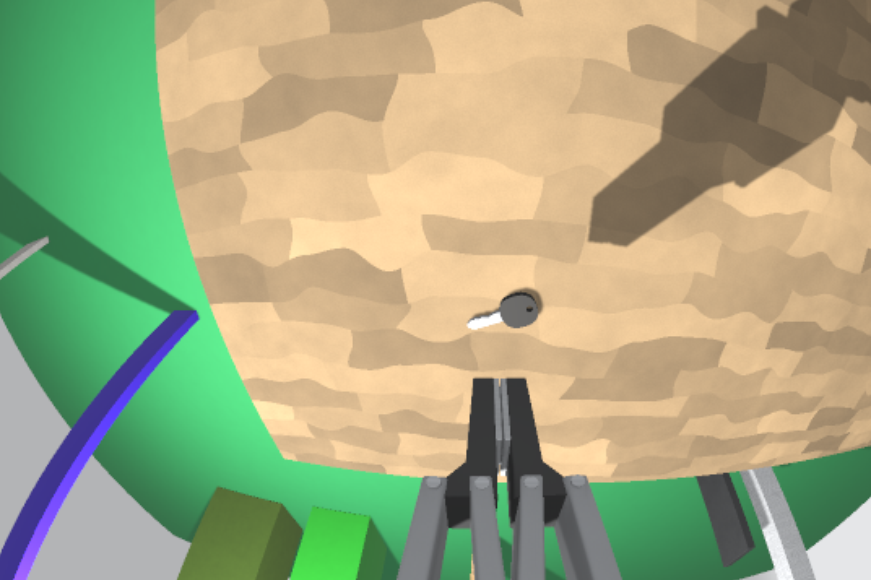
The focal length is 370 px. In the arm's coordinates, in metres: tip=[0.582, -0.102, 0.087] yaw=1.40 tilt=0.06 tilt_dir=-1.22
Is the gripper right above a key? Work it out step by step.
Key: pixel (509, 312)
Spot straight below the gripper: (499, 313)
Error right in the image ~ 0.006 m
Error up in the image ~ 0.001 m
Image right, in the arm's axes = (cos(yaw), sin(yaw)) = (cos(1.40), sin(1.40)) = (0.170, 0.985)
Image up, in the arm's axes = (-sin(yaw), cos(yaw)) = (-0.985, 0.170)
Move = error right * image right + error up * image up = 0.006 * (0.170, 0.985) + 0.001 * (-0.985, 0.170) = (0.000, 0.006) m
New position = tip + move = (0.582, -0.102) + (0.000, 0.006) = (0.582, -0.096) m
Distance to move = sqrt(0.000**2 + 0.006**2) = 0.006 m
Lined up (within 0.02 m)? 0.006 < 0.02, so yes
